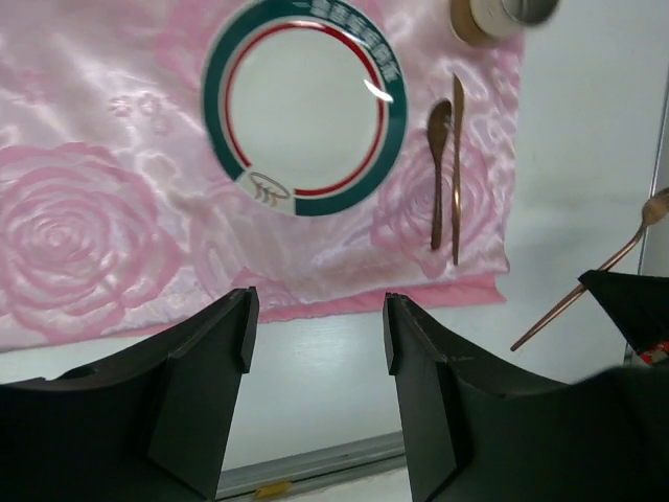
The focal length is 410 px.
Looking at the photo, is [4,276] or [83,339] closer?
[4,276]

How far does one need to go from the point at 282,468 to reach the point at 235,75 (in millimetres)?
405

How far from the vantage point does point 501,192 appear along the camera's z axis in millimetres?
486

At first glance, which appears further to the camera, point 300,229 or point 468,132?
point 468,132

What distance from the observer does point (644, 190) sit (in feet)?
1.95

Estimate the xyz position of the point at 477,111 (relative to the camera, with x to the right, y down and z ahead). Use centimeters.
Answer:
(16.0, -16.1, 45.8)

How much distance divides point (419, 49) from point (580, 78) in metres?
0.24

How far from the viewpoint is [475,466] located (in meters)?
0.06

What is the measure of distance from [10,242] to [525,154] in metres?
0.53

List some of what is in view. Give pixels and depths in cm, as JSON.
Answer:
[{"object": "pink cloth", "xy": [94, 225], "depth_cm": 33.8}]

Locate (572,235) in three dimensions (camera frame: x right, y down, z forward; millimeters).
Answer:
(324, -26, 556)

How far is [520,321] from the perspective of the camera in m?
0.55

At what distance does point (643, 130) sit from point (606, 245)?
0.552 ft

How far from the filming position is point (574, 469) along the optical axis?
0.130 ft

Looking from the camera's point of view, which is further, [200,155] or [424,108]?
[424,108]

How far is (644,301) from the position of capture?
310 millimetres

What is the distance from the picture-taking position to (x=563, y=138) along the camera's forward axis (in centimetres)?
52.0

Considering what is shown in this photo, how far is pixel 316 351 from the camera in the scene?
44.2 centimetres
